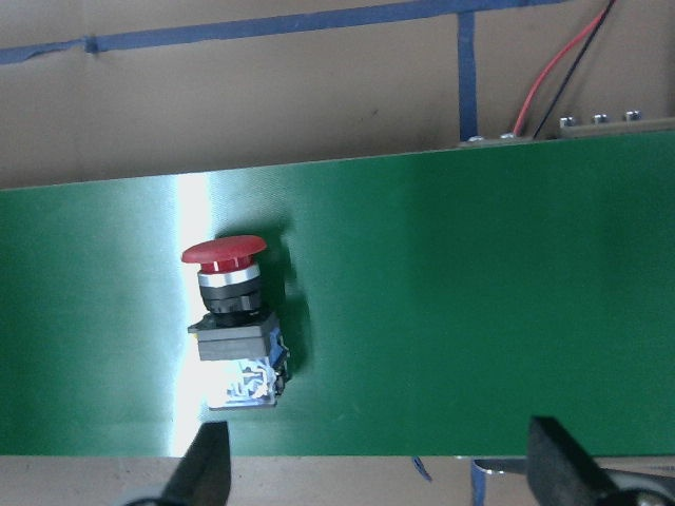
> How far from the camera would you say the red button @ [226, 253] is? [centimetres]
~22.2 centimetres
